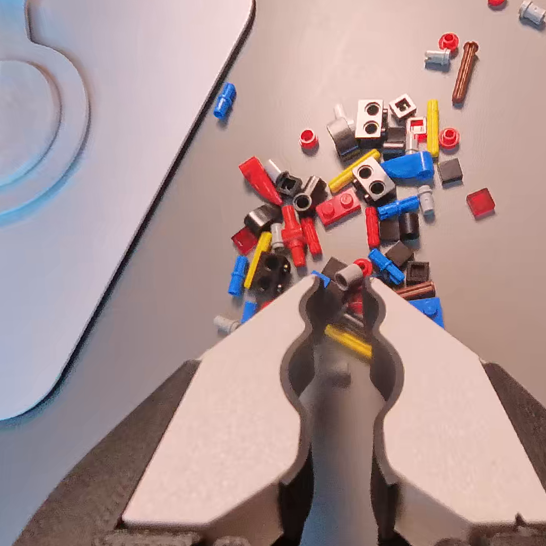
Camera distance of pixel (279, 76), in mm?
Roughly 198 mm from the viewpoint.
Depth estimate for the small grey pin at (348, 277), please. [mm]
153 mm, roughly.
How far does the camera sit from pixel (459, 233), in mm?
153 mm.
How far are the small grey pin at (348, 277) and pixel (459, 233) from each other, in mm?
roughly 45 mm
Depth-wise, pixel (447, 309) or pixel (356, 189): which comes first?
Pixel (447, 309) sits closer.
